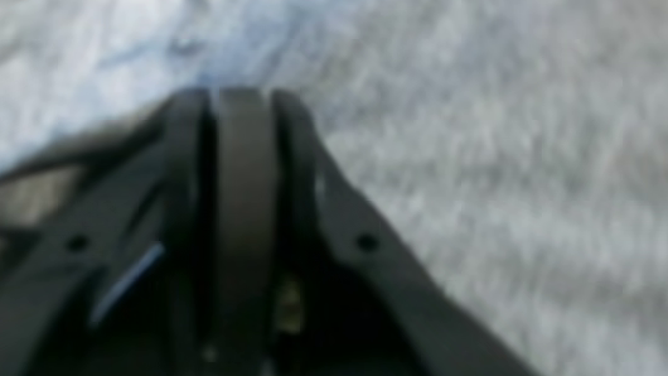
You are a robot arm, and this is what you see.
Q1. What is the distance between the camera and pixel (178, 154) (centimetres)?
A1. 9.5 cm

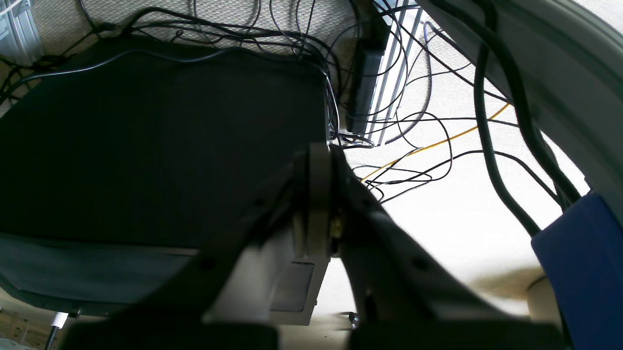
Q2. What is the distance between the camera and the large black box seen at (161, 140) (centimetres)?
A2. 39.0 cm

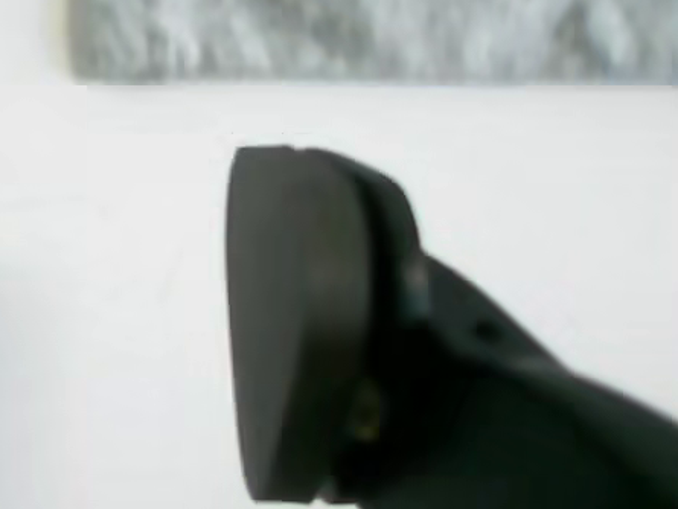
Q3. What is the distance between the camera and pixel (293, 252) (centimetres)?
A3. 8.9 cm

